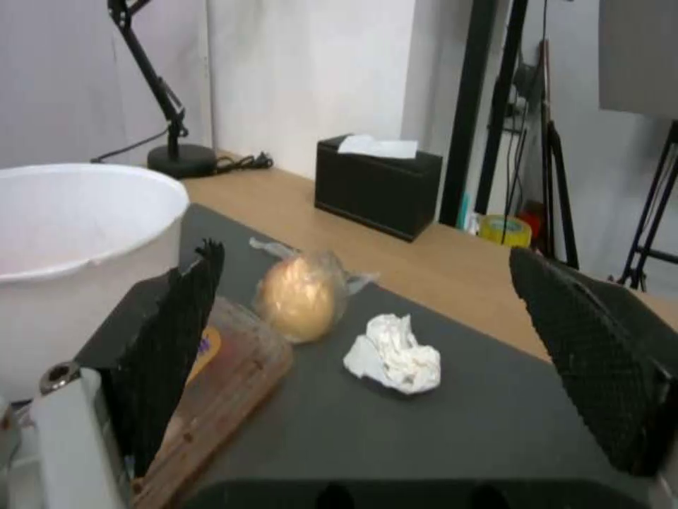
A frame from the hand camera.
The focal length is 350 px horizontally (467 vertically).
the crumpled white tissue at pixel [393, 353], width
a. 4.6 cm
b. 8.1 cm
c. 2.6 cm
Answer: b. 8.1 cm
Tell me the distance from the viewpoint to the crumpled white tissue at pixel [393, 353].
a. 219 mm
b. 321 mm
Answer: b. 321 mm
